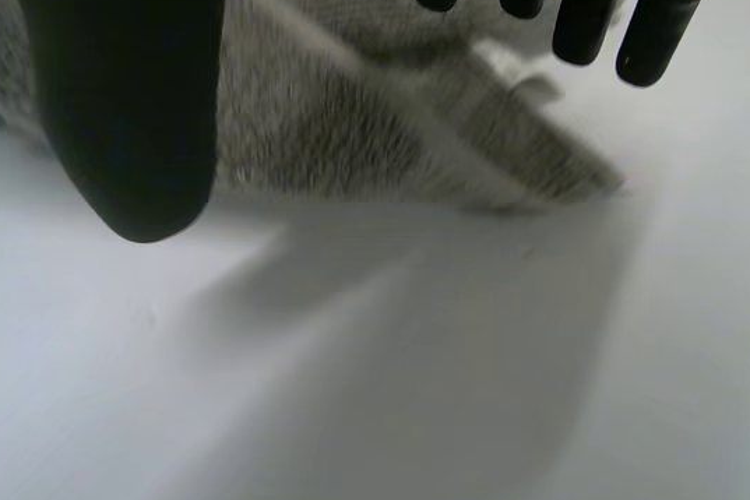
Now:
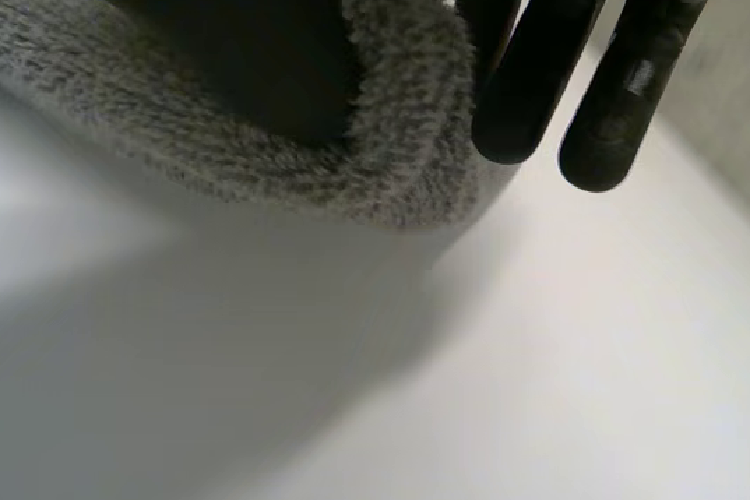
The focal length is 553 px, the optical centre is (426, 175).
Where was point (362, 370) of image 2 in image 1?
[461, 222]
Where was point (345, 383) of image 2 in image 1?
[449, 234]
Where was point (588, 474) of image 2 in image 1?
[702, 256]
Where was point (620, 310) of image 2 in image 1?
[706, 110]
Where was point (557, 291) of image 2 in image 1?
[633, 110]
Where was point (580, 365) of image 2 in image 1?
[672, 168]
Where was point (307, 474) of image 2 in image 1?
[437, 306]
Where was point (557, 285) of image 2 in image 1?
[632, 106]
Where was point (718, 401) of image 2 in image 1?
out of view
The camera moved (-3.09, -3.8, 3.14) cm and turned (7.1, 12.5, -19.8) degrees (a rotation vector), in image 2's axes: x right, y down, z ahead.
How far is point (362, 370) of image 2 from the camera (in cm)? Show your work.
In image 1: (461, 222)
Lens distortion: small
Corrected for the turn = (461, 222) rotated by (-7.1, -12.5, 19.8) degrees = (311, 280)
Disparity in y = 280 − 370 = -90 px
Pixels from centre = 280 − 175 = 105 px
Depth = (focal length × move down − pixels from centre × move ahead) / disparity = (553 × (-3.8) − 105 × 3.14) / (-90) = (-2101.4 − 329.7) / (-90) = -2431.1 / (-90) = 27.0 cm
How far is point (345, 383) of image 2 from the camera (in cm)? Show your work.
In image 1: (449, 234)
Lens distortion: small
Corrected for the turn = (449, 234) rotated by (-7.1, -12.5, 19.8) degrees = (294, 289)
Disparity in y = 289 − 383 = -94 px
Pixels from centre = 289 − 175 = 114 px
Depth = (focal length × move down − pixels from centre × move ahead) / disparity = (553 × (-3.8) − 114 × 3.14) / (-94) = (-2101.4 − 357.96) / (-94) = -2459.36 / (-94) = 26.2 cm
